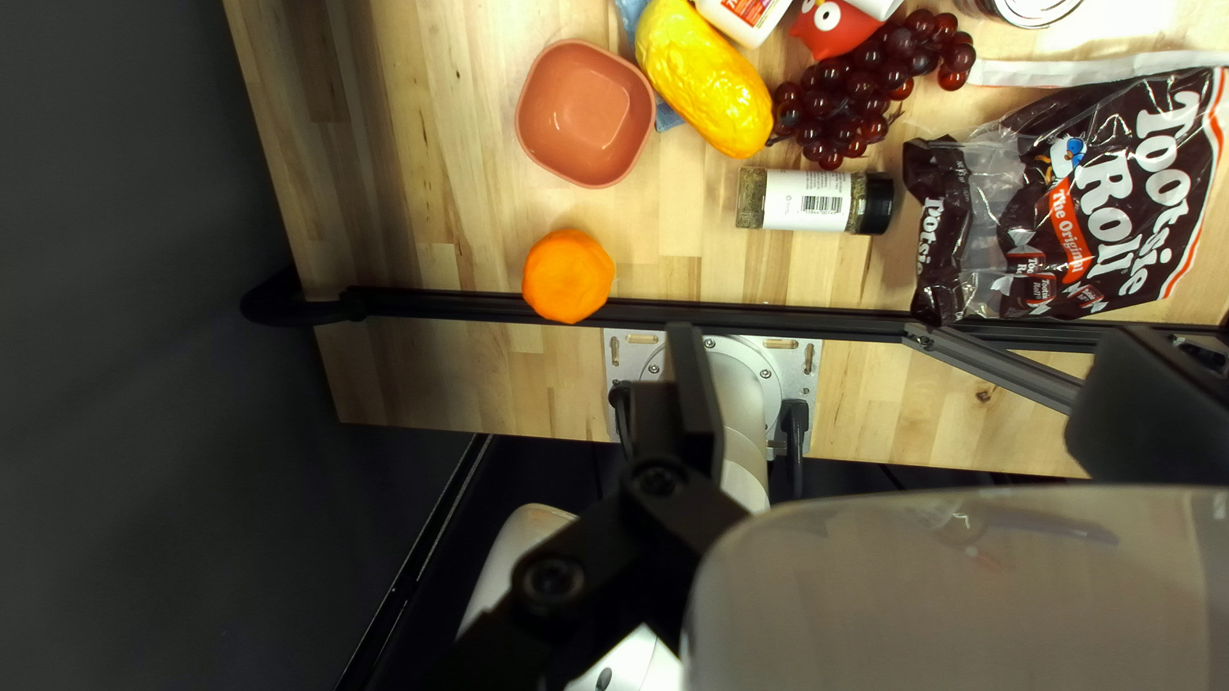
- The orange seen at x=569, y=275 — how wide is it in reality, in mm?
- 69 mm
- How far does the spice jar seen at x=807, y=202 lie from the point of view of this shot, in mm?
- 473 mm
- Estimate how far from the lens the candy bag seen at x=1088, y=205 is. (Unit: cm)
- 44.5 cm
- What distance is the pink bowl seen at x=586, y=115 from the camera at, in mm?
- 502 mm
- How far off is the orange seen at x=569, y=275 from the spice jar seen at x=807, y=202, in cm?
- 18.1 cm
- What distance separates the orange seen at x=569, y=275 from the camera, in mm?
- 519 mm
